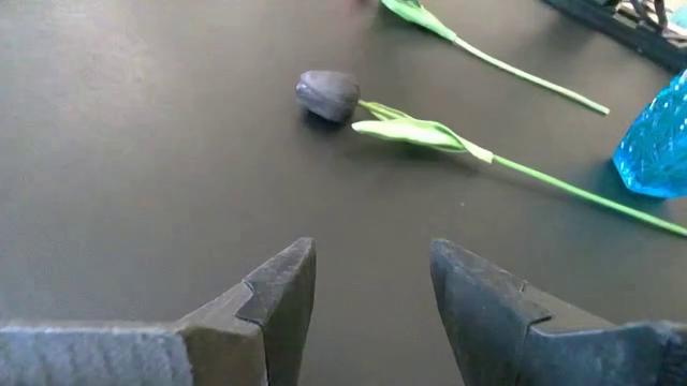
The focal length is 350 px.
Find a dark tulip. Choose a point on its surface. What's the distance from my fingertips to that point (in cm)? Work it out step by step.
Where the fingertips would meet: pixel (378, 256), depth: about 11.0 cm
Dark tulip: pixel (327, 90), depth: about 23.1 cm
Forward = object depth - fingertip depth = 23.1 - 11.0 = 12.1 cm
Right of the fingertips: about -2.2 cm
Down from the fingertips: about -8.9 cm
Distance = sqrt(forward^2 + right^2 + down^2) = sqrt(12.1^2 + (-2.2)^2 + (-8.9)^2) = 15.2 cm
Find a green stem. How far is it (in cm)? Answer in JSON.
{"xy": [663, 224], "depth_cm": 27.2}
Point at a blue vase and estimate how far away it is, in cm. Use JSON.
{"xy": [649, 157], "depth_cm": 27.2}
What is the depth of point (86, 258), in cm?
16.9
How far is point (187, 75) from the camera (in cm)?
25.6
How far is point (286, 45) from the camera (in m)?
0.303
